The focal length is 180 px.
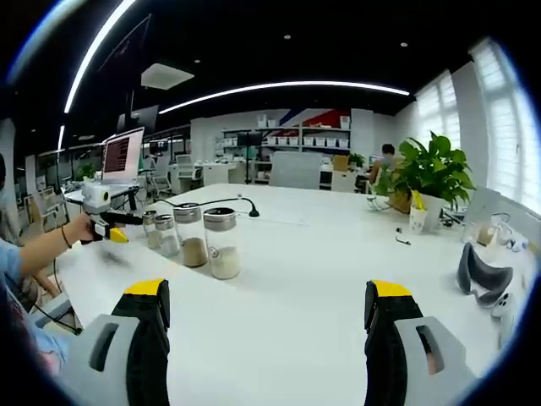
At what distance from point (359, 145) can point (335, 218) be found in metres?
4.844

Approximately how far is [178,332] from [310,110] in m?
5.657

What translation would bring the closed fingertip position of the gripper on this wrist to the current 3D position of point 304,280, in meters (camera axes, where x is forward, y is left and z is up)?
(0.173, -0.054, -0.087)

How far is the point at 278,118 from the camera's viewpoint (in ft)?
16.780

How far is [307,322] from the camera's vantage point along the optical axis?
0.204 m

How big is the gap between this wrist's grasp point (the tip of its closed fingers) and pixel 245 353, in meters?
0.133

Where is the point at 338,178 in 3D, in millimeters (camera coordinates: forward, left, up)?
(2755, -1144, 402)

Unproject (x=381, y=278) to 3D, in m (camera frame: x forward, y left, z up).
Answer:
(0.277, -0.223, -0.151)

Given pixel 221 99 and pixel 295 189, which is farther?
pixel 221 99

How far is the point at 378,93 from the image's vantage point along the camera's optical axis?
3386 mm

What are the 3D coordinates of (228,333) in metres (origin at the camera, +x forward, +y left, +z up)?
(0.183, 0.053, -0.172)

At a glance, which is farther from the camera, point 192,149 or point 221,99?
point 192,149

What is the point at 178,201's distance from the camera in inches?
32.13

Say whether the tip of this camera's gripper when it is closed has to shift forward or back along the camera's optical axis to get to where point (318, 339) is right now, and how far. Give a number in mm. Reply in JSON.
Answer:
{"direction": "forward", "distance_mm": 45}

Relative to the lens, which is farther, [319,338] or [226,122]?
[226,122]

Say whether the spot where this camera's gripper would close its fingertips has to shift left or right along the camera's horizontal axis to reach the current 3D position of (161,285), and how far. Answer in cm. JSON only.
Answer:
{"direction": "left", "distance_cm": 7.5}

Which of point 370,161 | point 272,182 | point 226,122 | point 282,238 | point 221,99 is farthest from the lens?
point 226,122

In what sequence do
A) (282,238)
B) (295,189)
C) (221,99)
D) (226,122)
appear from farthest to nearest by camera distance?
(226,122), (221,99), (295,189), (282,238)

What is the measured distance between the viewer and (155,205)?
0.751m

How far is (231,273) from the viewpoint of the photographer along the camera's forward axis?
0.300 m

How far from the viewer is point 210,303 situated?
23.6 cm

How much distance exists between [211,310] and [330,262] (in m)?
0.255

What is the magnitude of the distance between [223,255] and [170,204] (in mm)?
627

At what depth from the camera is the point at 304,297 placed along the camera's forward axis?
25.7cm

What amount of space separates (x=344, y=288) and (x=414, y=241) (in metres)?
0.343

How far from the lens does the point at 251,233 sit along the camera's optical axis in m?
0.496

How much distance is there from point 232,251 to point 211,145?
19.202 feet
